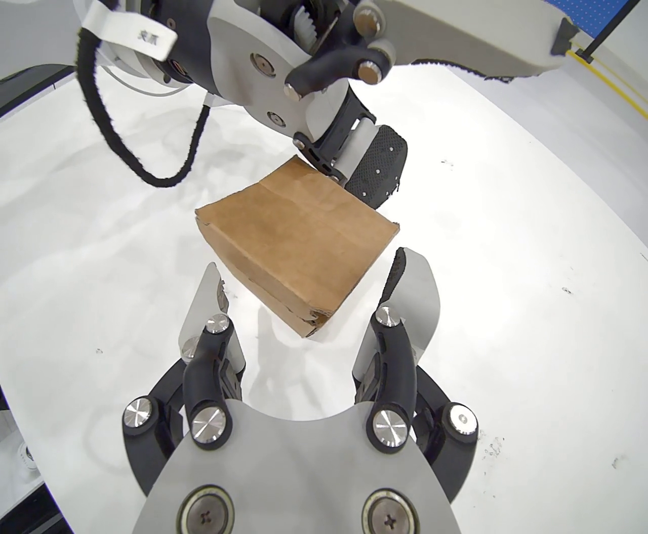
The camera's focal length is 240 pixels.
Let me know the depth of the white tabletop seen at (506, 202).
245 millimetres
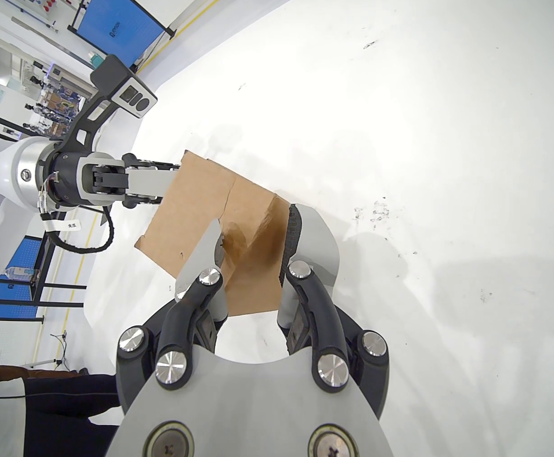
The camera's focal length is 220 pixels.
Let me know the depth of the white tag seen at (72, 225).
176 millimetres
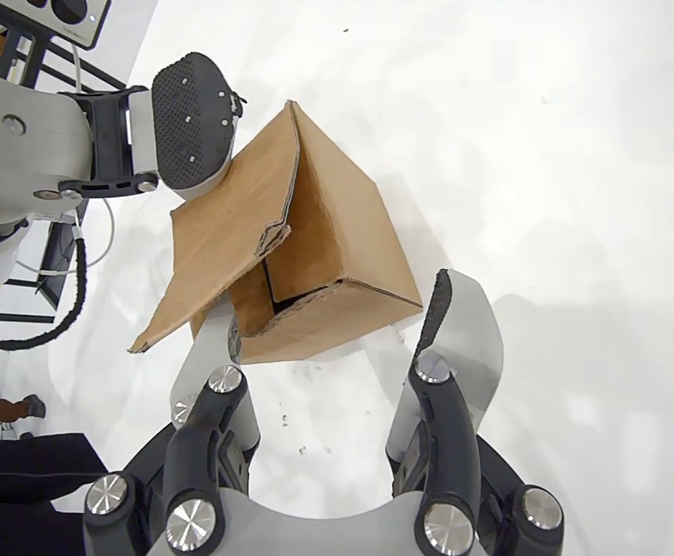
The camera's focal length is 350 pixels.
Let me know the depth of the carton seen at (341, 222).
128 millimetres
